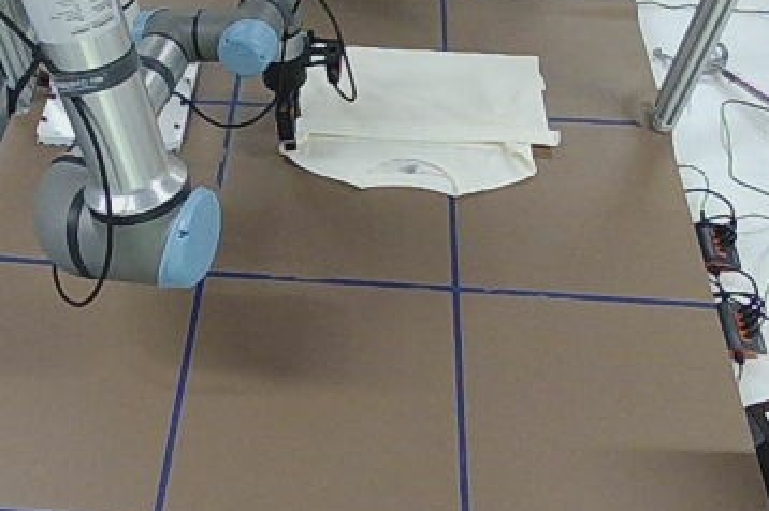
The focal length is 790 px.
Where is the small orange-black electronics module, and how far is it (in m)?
(716, 241), 1.384 m
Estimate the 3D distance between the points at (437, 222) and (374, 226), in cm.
10.5
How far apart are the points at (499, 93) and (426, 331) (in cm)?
56.9
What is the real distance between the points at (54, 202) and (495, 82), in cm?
93.5
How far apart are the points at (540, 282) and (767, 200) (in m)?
0.576
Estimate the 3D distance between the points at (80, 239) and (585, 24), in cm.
121.7
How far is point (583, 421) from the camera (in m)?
1.112
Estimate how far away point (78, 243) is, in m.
0.891
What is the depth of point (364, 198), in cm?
134.5
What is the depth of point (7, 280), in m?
1.244
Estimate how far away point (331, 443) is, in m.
1.089
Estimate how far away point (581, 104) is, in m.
1.487
